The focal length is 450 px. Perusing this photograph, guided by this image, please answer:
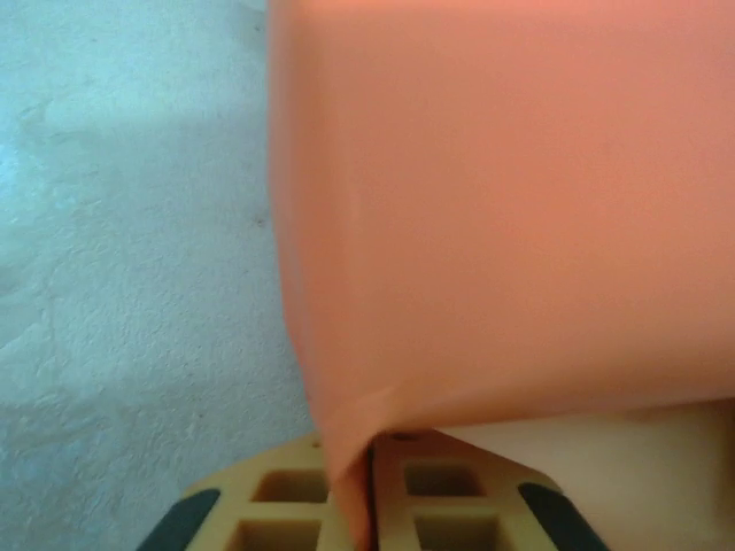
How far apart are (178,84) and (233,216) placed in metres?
0.056

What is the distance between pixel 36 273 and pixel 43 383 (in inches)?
1.23

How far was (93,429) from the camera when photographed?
110mm

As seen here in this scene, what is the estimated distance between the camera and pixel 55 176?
0.134m

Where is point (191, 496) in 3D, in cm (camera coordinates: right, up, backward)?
(-2.4, -3.2, -6.3)

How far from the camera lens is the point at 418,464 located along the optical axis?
7.1 centimetres

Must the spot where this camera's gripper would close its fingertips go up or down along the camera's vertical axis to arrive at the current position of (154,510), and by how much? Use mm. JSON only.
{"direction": "down", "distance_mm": 22}

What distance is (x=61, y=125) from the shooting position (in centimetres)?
14.1

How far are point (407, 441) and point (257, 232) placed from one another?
81 mm

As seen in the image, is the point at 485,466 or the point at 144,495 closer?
the point at 485,466

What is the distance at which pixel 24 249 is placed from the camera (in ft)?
0.409

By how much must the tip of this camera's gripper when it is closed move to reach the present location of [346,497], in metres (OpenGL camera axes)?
(-0.003, 0.003, 0.032)

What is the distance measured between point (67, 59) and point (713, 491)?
0.238 m

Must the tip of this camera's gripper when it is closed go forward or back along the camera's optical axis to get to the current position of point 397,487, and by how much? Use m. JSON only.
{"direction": "back", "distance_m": 0.029}

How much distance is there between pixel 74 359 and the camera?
0.378 feet

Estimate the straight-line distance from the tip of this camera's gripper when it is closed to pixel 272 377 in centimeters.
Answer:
3.7

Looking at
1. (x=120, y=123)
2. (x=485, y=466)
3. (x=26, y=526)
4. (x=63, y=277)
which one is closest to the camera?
(x=485, y=466)

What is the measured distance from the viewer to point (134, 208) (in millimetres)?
134

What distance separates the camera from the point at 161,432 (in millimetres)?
111

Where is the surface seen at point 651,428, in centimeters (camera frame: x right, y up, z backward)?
(8.0, -4.3, -12.3)

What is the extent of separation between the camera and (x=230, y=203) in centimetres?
13.8

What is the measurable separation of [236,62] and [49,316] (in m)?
0.104

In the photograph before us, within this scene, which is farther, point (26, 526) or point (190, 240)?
point (190, 240)

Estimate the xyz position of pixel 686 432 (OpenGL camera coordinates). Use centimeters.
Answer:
(9.0, -4.4, -12.3)

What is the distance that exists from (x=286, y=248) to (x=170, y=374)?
0.047 m

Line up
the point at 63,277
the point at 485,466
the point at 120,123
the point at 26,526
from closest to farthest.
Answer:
the point at 485,466
the point at 26,526
the point at 63,277
the point at 120,123
